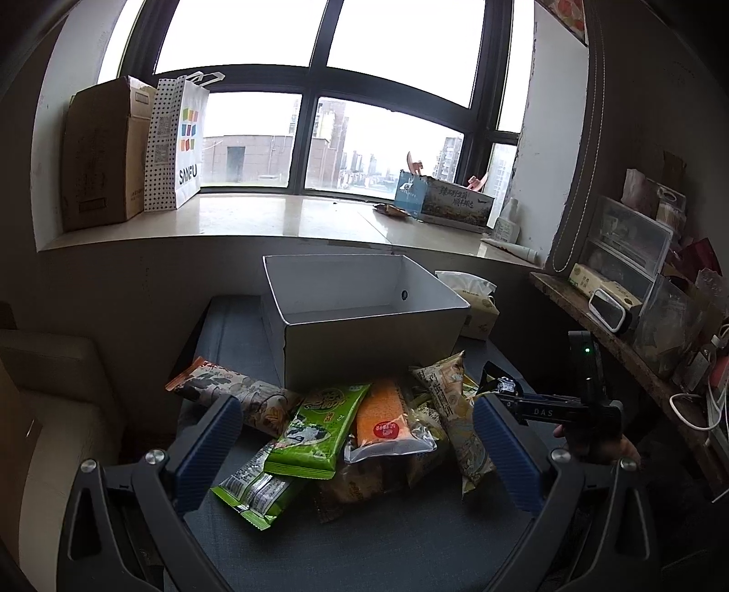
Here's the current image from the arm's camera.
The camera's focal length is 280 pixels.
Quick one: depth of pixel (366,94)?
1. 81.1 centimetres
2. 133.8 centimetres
1.
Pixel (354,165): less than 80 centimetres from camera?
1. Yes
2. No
2.
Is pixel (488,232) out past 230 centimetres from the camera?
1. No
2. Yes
1.
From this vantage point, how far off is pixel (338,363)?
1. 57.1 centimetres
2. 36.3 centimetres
2.
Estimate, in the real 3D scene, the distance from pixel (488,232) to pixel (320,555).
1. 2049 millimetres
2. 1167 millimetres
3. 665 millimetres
2.
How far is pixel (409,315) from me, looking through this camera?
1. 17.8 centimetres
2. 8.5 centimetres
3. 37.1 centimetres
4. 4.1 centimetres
3.
